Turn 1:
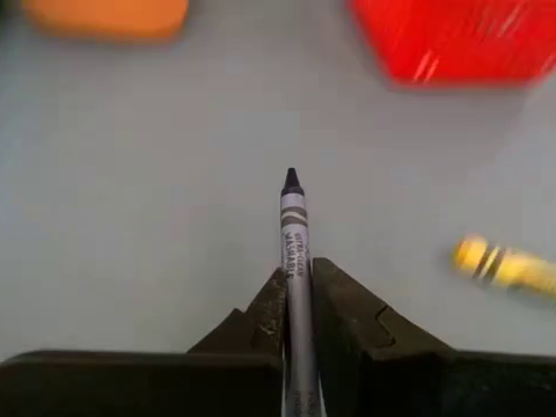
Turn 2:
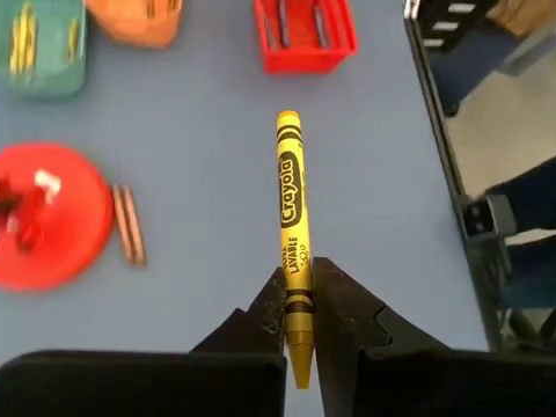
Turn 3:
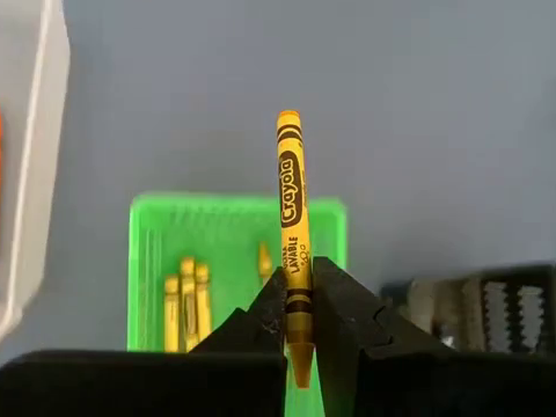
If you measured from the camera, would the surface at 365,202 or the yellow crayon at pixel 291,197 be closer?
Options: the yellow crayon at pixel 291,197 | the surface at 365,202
the yellow crayon at pixel 291,197
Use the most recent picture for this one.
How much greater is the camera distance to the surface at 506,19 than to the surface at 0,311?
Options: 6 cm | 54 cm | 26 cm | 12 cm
12 cm
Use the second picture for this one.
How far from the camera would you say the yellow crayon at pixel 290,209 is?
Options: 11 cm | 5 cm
11 cm
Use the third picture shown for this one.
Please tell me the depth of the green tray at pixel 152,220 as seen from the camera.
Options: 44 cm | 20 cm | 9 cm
20 cm
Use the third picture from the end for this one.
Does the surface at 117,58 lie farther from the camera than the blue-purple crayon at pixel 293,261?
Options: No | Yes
Yes
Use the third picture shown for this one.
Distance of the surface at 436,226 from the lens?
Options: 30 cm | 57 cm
30 cm
